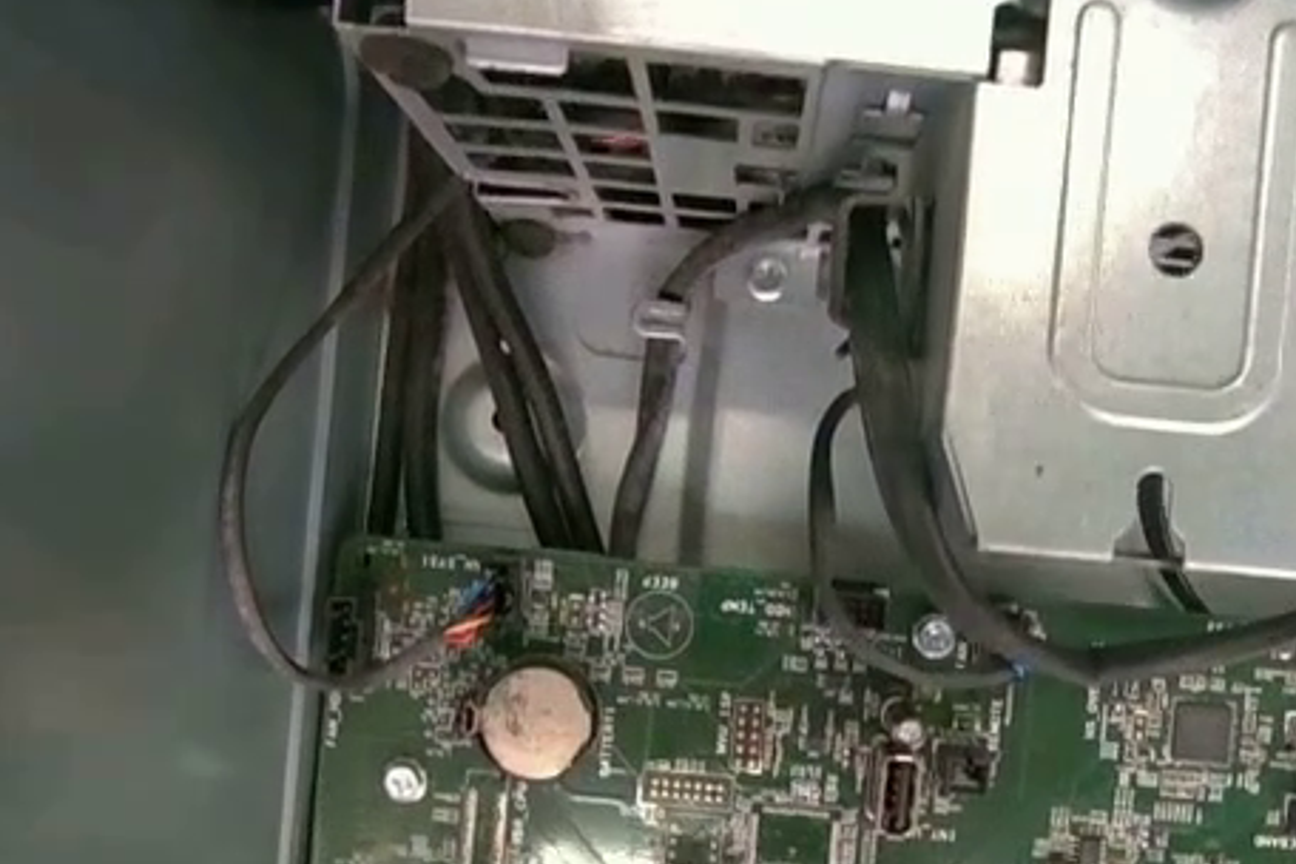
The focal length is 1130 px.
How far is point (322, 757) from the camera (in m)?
0.206
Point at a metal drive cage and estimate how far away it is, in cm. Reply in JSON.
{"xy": [1175, 251], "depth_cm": 12.7}
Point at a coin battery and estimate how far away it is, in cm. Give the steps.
Location: (535, 720)
Opposite edges: (493, 763), (581, 674)
Size in pixels = √((581 − 493)² + (763 − 674)²) = 125 px
Actual size ≈ 2.2 cm
Depth = focal length × actual size / size in pixels = 1130 × 2.2 / 125 = 19.9 cm
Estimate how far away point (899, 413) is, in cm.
13.6
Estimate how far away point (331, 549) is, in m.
0.204
